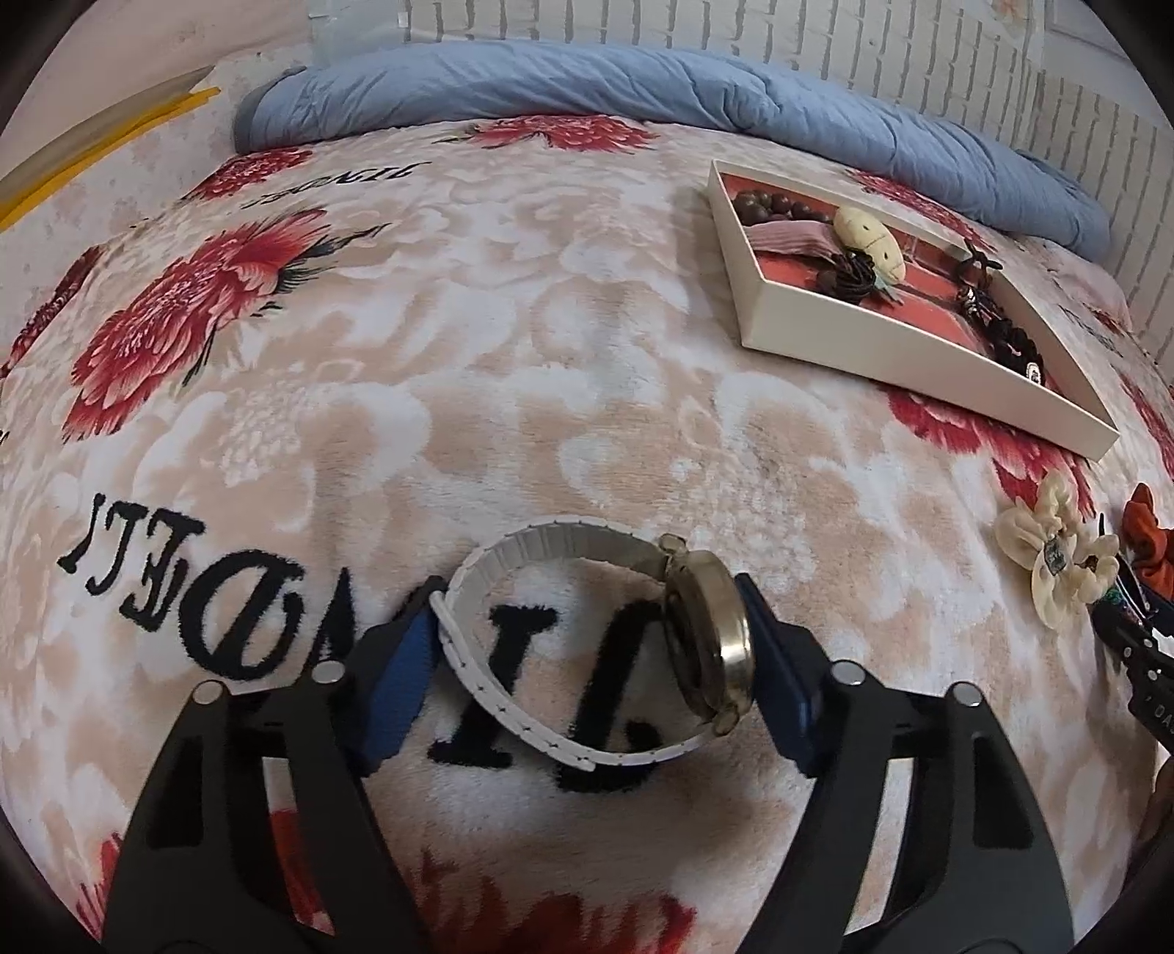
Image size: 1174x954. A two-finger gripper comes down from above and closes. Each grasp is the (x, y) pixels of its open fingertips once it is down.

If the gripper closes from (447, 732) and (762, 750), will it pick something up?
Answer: No

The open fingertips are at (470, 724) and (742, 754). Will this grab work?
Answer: No

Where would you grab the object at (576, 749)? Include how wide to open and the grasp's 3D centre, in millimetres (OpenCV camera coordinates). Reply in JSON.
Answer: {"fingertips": [[608, 809], [611, 698]], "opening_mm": 29, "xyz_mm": [5, 67, 91]}

